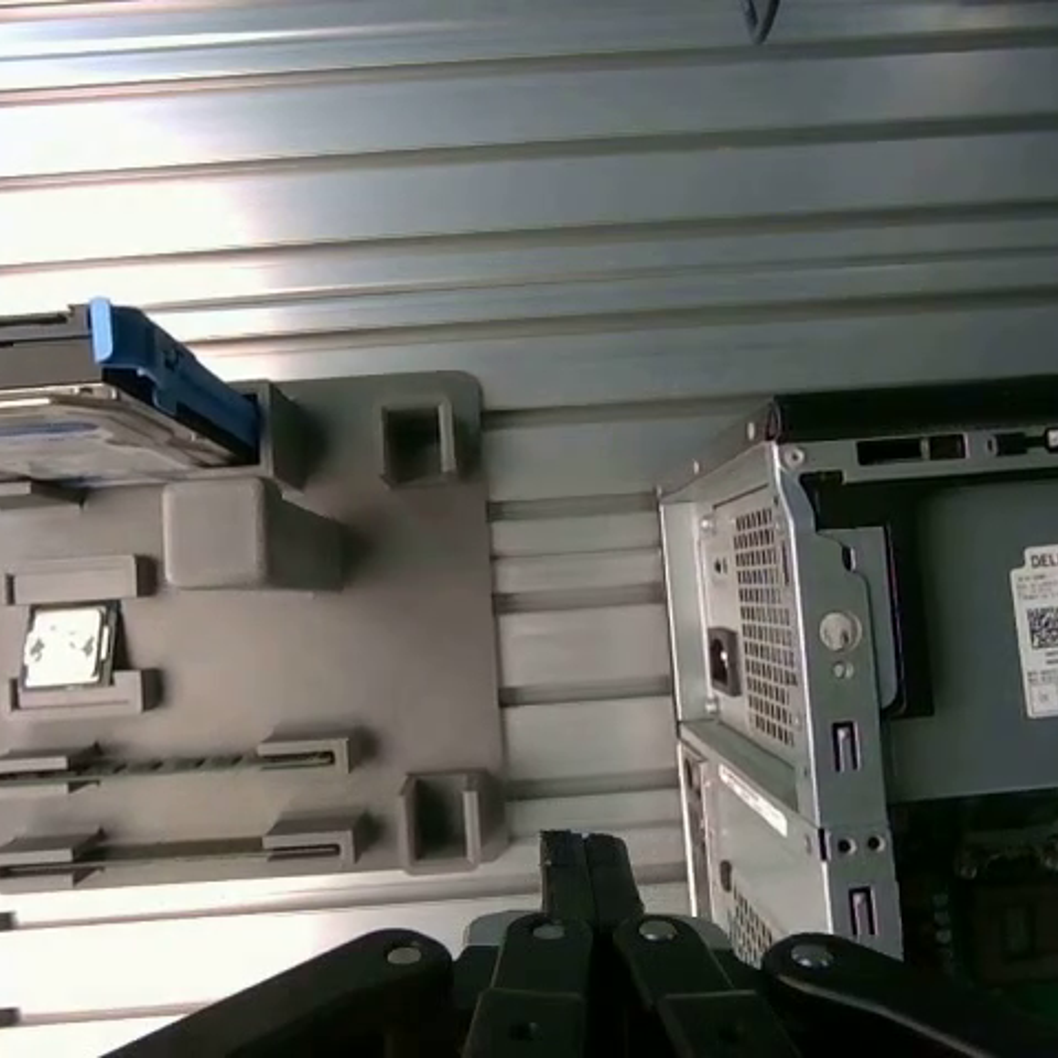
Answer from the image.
> In a right-to-left scan of the image, is the small chip at (67, 638) met before or after the midpoint? Format: JSON
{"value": "after"}
> If the camera wanted to lean toward the small chip at (67, 638), which way would it lean, left or right? Format: JSON
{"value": "left"}
